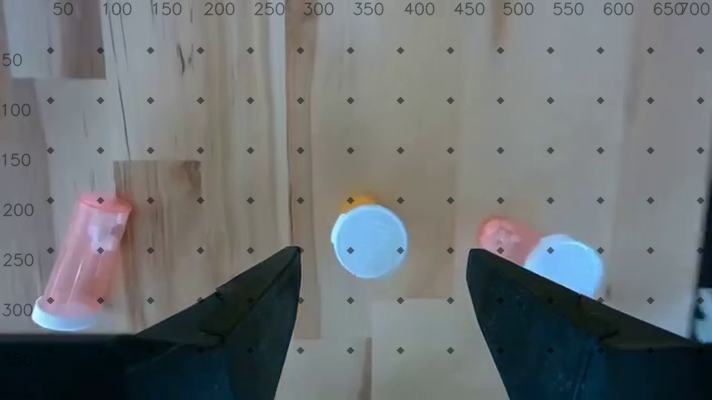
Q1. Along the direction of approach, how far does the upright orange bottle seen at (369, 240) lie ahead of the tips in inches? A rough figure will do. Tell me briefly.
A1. 1 in ahead.

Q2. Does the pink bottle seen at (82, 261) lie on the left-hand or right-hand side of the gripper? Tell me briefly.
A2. left

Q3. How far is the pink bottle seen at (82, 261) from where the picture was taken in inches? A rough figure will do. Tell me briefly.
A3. The pink bottle seen at (82, 261) sits about 7 in away.

